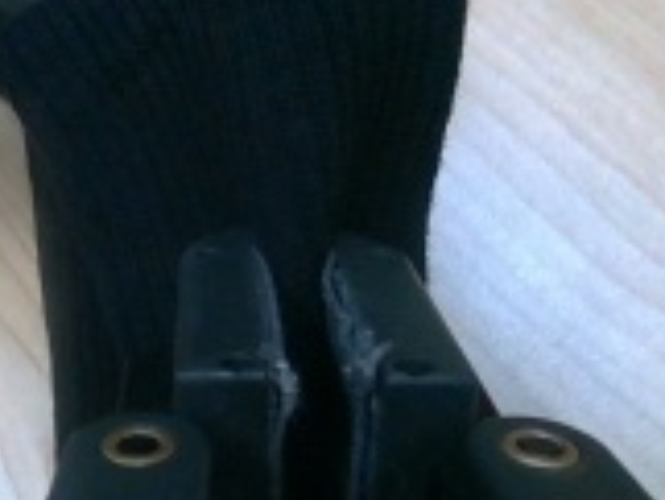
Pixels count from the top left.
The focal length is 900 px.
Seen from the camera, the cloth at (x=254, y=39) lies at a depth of 0.104 m.
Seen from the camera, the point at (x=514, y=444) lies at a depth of 0.075 m.
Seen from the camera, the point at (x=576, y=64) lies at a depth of 0.211 m.
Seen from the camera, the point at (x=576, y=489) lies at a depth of 0.070 m.
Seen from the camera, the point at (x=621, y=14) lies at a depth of 0.217 m.
